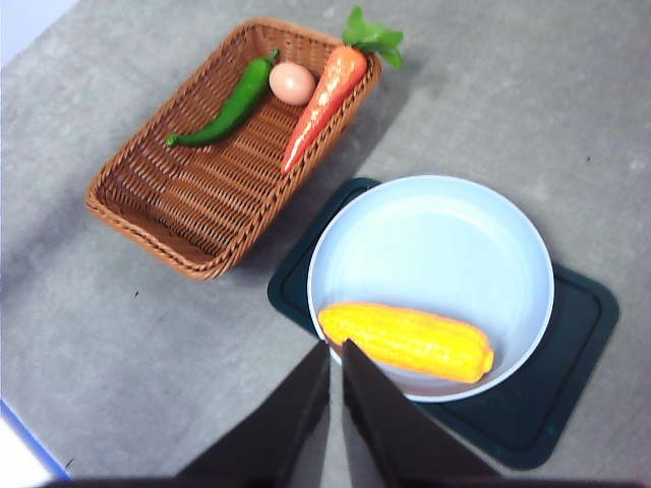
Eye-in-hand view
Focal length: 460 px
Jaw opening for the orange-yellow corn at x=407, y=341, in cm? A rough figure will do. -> 5 cm
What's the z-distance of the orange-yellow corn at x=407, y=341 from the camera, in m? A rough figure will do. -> 0.34 m
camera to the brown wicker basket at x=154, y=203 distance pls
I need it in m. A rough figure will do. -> 0.51 m
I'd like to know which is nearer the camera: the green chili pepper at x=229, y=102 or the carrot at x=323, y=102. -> the carrot
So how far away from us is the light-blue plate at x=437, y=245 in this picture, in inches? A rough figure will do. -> 16 in
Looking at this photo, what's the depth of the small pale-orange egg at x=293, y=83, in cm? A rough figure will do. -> 50 cm
